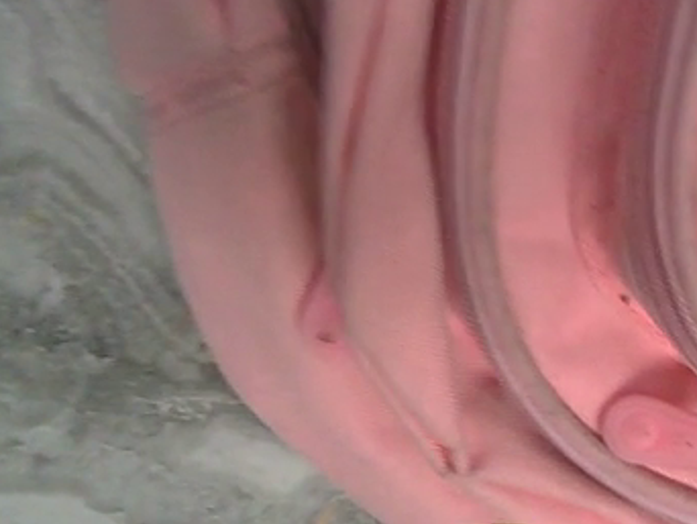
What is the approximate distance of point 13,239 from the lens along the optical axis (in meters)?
0.20

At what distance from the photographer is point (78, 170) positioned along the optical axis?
19.7 cm

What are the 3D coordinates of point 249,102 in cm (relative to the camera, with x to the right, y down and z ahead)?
(-1.8, -3.0, 15.5)

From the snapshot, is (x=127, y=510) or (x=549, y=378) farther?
(x=127, y=510)

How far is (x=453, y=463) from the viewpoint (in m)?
0.16

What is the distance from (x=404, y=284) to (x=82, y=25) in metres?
0.10

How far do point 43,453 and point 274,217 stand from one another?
0.284ft

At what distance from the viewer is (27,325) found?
19.6 centimetres

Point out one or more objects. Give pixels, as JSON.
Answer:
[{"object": "bag", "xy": [630, 149]}]

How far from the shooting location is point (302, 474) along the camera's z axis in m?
0.21

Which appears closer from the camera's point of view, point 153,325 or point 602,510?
point 602,510

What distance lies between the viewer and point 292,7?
0.497 feet

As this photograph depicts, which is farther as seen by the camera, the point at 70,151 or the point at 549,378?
the point at 70,151

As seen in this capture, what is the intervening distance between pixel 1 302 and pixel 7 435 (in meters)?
0.03

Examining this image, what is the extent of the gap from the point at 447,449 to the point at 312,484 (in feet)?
0.20

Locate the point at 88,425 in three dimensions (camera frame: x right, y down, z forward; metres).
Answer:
(-0.060, 0.039, 0.199)

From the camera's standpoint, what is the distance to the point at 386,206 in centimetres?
14.9

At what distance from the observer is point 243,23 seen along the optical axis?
152 mm
